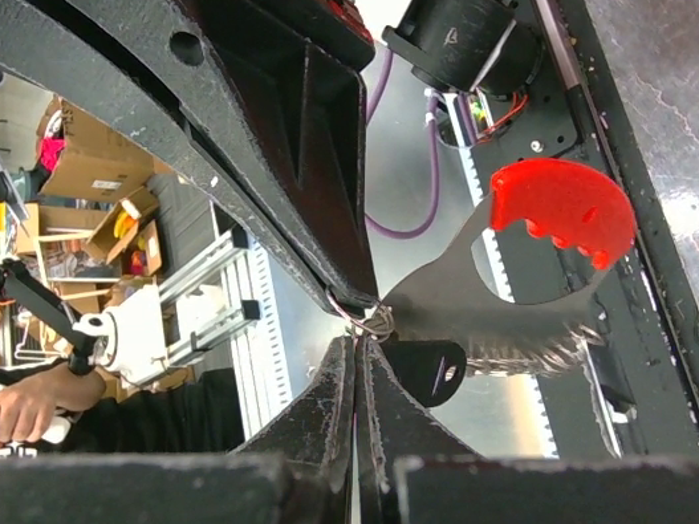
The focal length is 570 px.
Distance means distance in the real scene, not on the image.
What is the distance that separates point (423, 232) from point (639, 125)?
0.747 ft

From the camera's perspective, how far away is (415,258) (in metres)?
0.604

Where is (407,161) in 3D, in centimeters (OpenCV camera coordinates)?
(6.3, -10.9, 62.2)

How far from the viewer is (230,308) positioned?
0.820 m

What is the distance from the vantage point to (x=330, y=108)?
18.7cm

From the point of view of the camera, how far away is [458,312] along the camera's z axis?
6.62 inches

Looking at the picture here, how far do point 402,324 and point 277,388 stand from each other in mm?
629

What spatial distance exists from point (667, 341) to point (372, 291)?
0.351 meters

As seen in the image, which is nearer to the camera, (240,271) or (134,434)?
(240,271)

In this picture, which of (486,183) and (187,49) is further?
(486,183)

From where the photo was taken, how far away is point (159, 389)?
132.2 centimetres

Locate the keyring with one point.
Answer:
[378,321]

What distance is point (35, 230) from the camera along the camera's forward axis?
289.9cm

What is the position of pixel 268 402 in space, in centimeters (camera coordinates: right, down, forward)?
(-11.1, 19.4, 78.4)

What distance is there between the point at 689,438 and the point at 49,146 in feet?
10.176

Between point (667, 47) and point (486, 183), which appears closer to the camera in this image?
point (667, 47)

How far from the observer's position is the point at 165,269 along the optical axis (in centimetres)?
280.5

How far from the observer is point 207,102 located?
5.85 inches
